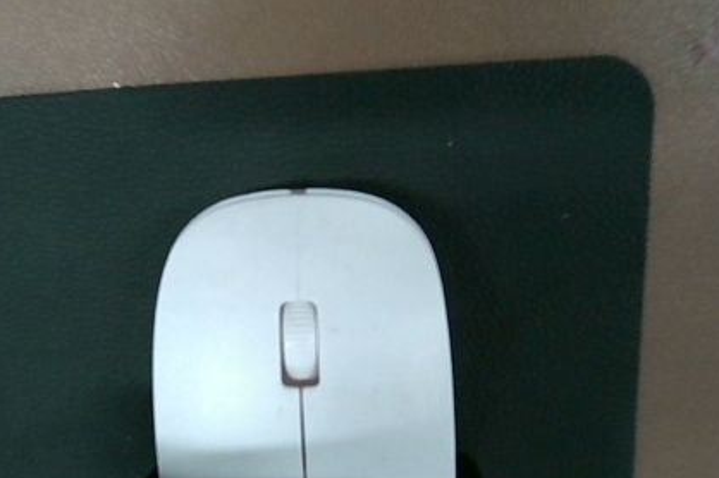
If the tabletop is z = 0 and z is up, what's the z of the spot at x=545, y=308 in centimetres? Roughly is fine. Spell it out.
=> Zero centimetres
